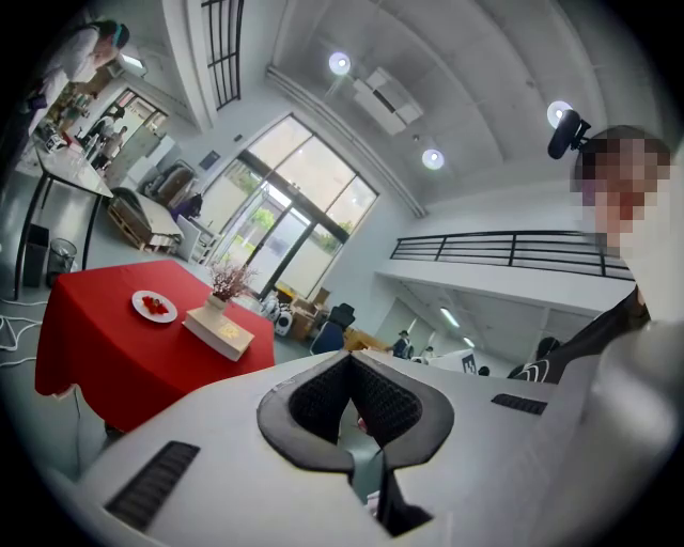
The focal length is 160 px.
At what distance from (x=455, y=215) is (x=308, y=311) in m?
4.182

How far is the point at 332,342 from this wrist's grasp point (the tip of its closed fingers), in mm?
1935

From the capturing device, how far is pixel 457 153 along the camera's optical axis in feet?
10.138

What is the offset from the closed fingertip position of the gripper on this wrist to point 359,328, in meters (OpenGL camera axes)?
(0.373, -1.558, -4.326)

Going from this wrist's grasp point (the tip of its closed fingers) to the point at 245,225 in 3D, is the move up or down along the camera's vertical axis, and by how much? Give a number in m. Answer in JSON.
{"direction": "up", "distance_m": 1.099}

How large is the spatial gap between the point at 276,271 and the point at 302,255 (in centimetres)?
75.2

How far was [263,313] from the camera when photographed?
2.521 m

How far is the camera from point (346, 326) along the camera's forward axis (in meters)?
3.031

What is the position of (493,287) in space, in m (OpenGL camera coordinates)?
(2.254, -0.248, -1.977)

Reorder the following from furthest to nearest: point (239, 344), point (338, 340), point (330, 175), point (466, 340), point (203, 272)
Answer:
point (466, 340) > point (330, 175) > point (203, 272) > point (338, 340) > point (239, 344)

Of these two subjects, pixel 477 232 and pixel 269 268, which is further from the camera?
pixel 269 268

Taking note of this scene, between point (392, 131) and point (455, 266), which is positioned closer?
point (455, 266)

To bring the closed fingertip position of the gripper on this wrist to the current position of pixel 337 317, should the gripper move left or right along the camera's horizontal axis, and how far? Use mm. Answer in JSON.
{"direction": "left", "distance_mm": 176}

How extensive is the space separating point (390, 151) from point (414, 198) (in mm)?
1574

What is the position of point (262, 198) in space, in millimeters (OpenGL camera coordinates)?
(-1952, 1721, -3343)

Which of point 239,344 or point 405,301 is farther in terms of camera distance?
point 405,301

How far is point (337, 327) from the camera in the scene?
6.601 ft

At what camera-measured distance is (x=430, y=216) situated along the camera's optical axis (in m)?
4.230

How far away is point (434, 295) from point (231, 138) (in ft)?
20.862

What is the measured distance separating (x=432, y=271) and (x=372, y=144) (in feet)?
12.111

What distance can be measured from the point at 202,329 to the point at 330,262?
3.829 m

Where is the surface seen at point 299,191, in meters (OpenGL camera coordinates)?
(-1.136, 1.967, -3.656)

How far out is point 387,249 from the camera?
15.263 ft

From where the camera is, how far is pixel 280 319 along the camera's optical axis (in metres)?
2.511

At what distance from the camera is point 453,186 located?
3.886 metres

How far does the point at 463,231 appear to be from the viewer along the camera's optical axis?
3.058 meters

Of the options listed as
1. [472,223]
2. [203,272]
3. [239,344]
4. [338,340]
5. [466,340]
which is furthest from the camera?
[466,340]
